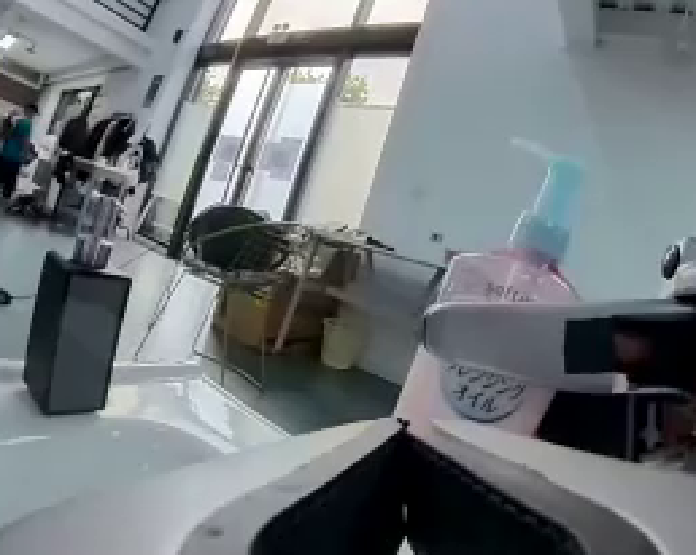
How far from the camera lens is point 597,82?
198.3cm

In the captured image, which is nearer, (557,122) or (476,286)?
(476,286)

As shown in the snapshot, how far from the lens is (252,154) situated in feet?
12.976

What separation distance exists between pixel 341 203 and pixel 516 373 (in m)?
3.228

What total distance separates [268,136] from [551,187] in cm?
406.9

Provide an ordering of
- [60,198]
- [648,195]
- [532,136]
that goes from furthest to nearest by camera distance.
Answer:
[60,198] > [532,136] > [648,195]

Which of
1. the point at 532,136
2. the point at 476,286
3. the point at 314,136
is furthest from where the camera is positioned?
the point at 314,136

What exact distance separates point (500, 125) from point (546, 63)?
0.512 m

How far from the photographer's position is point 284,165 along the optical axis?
3.721 m

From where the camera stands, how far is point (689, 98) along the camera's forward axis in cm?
169.0

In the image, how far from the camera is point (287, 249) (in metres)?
1.641

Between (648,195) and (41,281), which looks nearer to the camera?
(41,281)

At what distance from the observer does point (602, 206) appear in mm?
1964

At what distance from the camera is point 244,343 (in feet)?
7.438

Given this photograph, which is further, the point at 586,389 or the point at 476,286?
the point at 476,286

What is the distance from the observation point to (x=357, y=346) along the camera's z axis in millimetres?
2411

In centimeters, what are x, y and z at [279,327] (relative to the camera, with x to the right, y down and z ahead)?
(-38.1, 27.8, 228.5)

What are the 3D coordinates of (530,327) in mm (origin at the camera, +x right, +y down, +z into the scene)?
(67, 20, 144)

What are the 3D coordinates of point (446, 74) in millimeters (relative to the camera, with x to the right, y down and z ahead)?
(665, -1408, 2552)

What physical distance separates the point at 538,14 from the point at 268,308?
2.541m

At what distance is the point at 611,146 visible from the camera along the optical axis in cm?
194.5

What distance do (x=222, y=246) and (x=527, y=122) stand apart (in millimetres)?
1912

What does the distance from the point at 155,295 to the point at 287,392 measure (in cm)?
140.4
